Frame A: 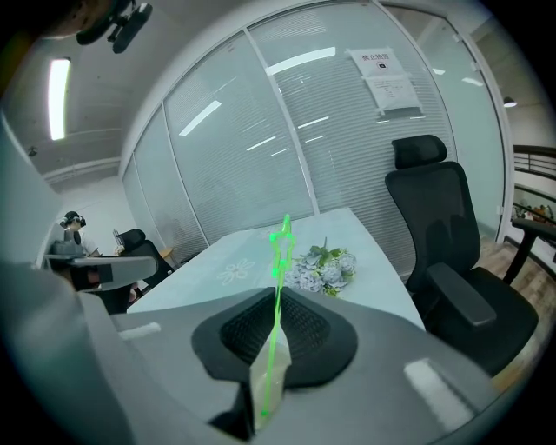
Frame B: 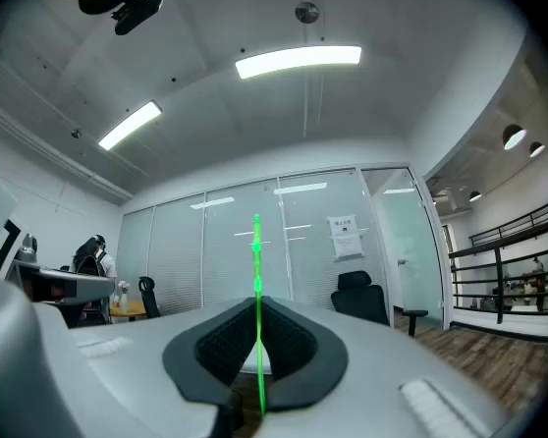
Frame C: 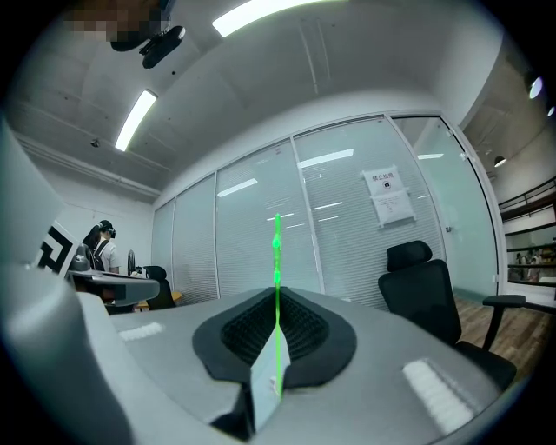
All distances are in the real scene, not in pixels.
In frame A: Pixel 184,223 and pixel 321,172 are 151.9 cm apart.
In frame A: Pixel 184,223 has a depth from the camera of 135.9 cm.
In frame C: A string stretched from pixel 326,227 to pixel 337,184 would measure 40.7 cm.
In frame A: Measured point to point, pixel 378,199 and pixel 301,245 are 61.5 cm apart.
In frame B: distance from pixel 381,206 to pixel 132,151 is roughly 484.7 cm
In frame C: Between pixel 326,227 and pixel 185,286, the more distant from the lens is pixel 185,286.
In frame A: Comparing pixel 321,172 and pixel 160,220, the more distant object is pixel 160,220.
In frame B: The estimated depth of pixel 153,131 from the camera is 214.4 cm.
